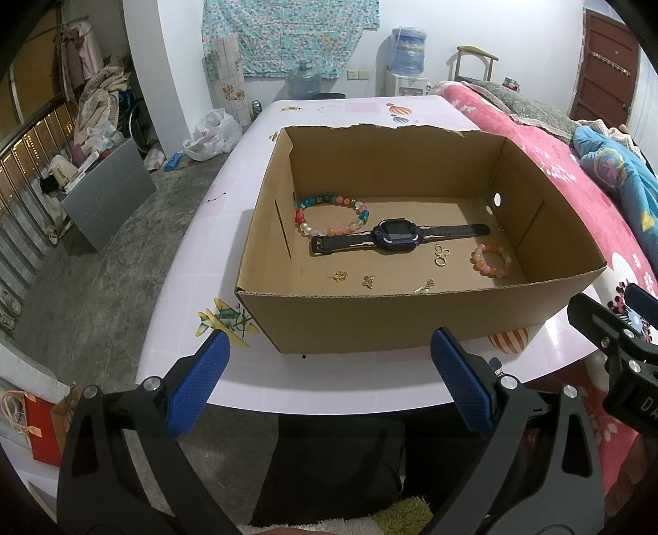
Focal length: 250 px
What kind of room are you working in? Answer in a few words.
A bedroom or living space
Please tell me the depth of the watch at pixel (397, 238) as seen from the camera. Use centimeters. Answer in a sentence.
Its depth is about 27.6 cm.
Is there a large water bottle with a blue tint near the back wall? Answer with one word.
Yes
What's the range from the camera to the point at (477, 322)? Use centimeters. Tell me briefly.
Around 17.5 cm.
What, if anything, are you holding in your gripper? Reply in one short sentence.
I'm not holding anything in my gripper.
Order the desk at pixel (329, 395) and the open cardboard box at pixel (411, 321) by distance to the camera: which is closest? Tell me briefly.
The open cardboard box.
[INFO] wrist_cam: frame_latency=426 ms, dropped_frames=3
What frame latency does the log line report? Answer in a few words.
426 ms
